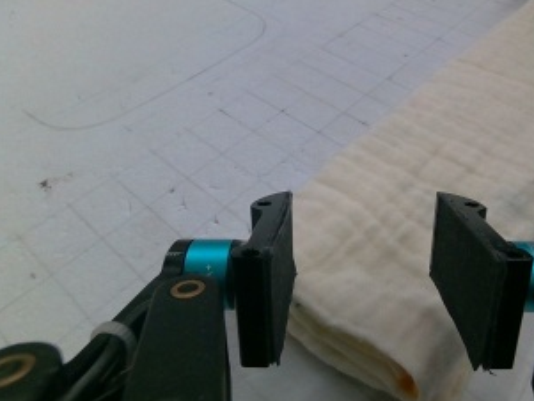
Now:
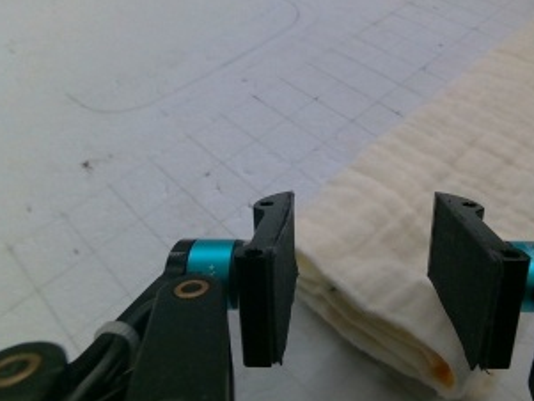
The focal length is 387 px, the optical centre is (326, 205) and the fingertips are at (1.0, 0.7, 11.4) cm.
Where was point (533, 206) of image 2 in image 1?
[494, 213]
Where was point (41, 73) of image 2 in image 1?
out of view
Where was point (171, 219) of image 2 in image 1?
[134, 237]
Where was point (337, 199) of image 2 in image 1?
[303, 213]
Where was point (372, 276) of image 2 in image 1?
[336, 290]
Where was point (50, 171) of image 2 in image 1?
[6, 192]
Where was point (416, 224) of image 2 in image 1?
[380, 235]
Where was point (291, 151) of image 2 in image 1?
[258, 164]
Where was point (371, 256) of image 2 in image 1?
[336, 269]
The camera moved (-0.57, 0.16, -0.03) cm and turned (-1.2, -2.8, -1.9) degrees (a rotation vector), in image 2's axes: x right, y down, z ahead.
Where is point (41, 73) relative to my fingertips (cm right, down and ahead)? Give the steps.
In image 1: out of view, so can't triangulate
Depth ≈ 20.0 cm
Right of the camera ≈ -14.9 cm
Down from the camera ≈ -6.9 cm
Offset = (right, down, depth) − fingertips = (-14.9, -6.9, 20.0) − (1.0, 0.7, 11.4) = (-15.9, -7.6, 8.6) cm
Between the fingers? no
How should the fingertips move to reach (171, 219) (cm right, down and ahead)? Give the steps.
In image 1: (134, 237)
Lens distortion: small
Corrected for the turn = (134, 237) rotated by (1.2, 2.8, 1.9) degrees = (156, 222)
Parallax in x = 156 − 171 = -15 px
Pixels from centre = 156 − 326 = -170 px
Depth = (focal length × move right − pixels from centre × move ahead) / parallax = (387 × (-0.57) − (-170) × (-0.03)) / (-15) = (-220.59 − 5.1) / (-15) = -225.69 / (-15) = 15.0 cm
Right of the camera = (x − centre x) × depth / focal length = (171 − 326) × 15.0 / 387 = -6.0 cm
Down from the camera = (y − centre y) × depth / focal length = (219 − 205) × 15.0 / 387 = 0.5 cm
Offset = (right, down, depth) − fingertips = (-6.0, 0.5, 15.0) − (1.0, 0.7, 11.4) = (-7.0, -0.2, 3.6) cm
Between the fingers? no
